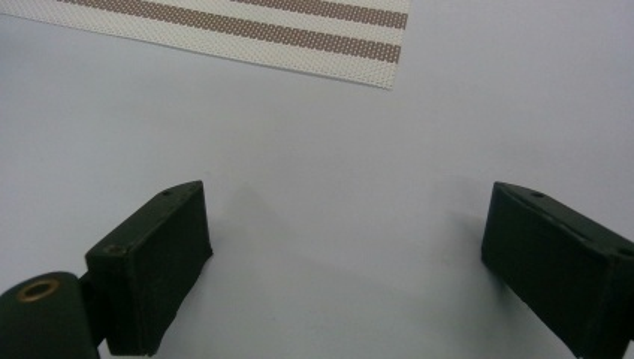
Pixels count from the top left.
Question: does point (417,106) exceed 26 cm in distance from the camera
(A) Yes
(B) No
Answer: B

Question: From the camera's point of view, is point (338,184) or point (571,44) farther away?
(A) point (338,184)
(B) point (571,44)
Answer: B

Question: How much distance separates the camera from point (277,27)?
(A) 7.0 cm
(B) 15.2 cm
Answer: B

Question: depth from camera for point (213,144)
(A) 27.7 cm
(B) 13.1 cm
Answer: B

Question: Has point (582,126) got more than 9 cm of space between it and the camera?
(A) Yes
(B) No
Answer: A

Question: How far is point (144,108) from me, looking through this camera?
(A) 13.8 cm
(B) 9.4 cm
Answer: A

